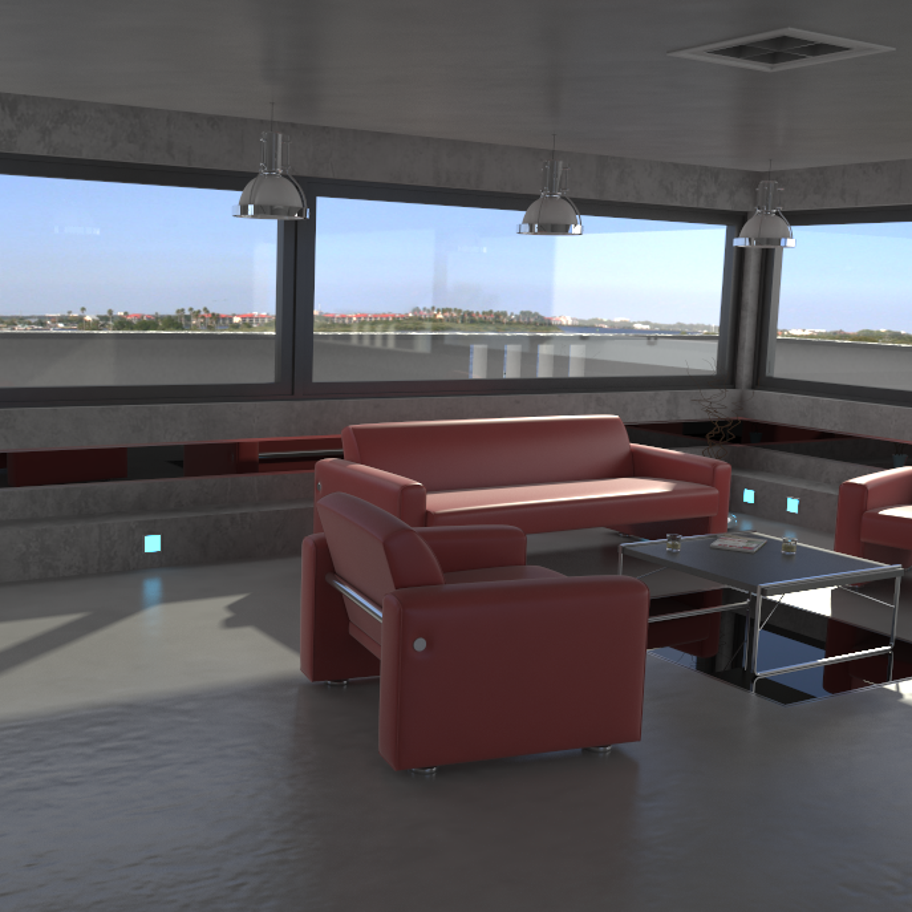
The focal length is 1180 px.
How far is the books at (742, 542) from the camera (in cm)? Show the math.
Edges: (713, 540), (763, 545)
Real size ≈ 27.0 cm
Size in pixels = √((763 - 713)² + (545 - 540)²) = 50 px
Depth = focal length · real size / size in pixels = 1180 · 27.0 / 50 = 637.2 cm
